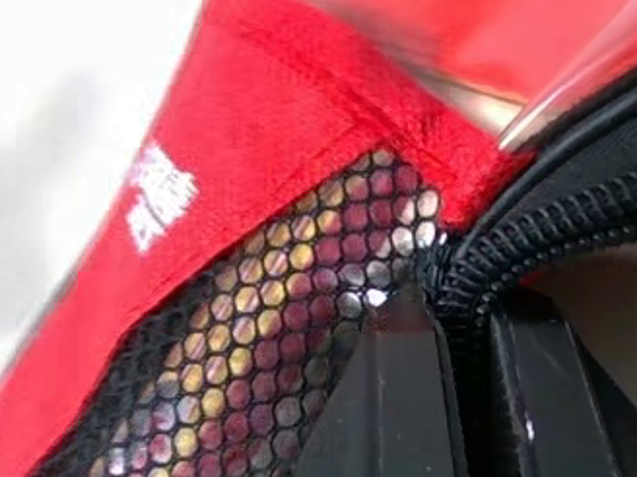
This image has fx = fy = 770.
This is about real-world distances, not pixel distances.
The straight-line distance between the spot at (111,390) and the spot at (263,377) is 0.033 m.
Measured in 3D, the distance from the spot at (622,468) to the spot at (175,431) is 0.068 m.
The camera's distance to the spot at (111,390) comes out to 0.126 m.
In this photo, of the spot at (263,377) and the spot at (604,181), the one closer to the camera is the spot at (604,181).
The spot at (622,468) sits 0.063 m from the camera.
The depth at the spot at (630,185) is 0.071 m.
